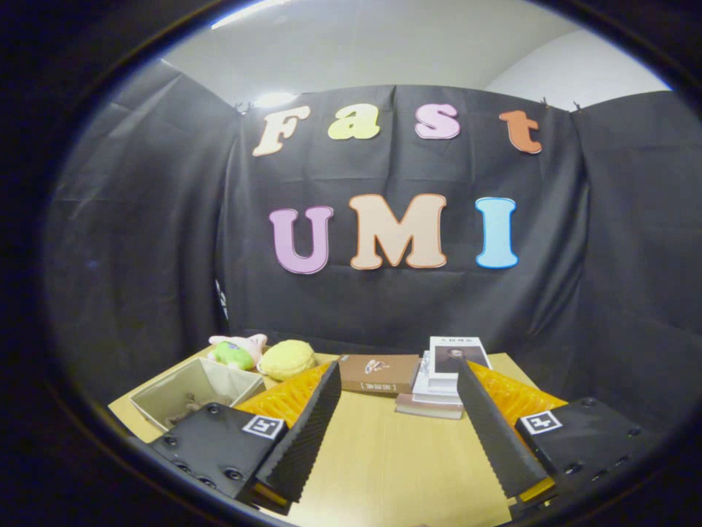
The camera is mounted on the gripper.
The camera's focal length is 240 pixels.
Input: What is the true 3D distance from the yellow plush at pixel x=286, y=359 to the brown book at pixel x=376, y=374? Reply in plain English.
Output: The distance from the yellow plush at pixel x=286, y=359 to the brown book at pixel x=376, y=374 is 25.2 cm.
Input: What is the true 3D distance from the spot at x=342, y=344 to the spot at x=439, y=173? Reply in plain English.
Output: The distance from the spot at x=342, y=344 to the spot at x=439, y=173 is 89.5 cm.
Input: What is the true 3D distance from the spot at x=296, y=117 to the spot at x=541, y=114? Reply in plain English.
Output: The distance from the spot at x=296, y=117 to the spot at x=541, y=114 is 116.9 cm.
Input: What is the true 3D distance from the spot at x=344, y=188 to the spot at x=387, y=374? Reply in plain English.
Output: The distance from the spot at x=344, y=188 to the spot at x=387, y=374 is 77.3 cm.
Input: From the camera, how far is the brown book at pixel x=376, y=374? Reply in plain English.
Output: Measured from the camera, the brown book at pixel x=376, y=374 is 57.6 cm away.
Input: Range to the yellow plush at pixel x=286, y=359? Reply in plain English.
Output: The depth of the yellow plush at pixel x=286, y=359 is 61.8 cm.
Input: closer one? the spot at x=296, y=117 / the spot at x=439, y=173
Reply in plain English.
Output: Of the spot at x=296, y=117 and the spot at x=439, y=173, the shallower in depth is the spot at x=439, y=173.
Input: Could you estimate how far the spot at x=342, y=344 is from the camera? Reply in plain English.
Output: The spot at x=342, y=344 has a depth from the camera of 99.1 cm.
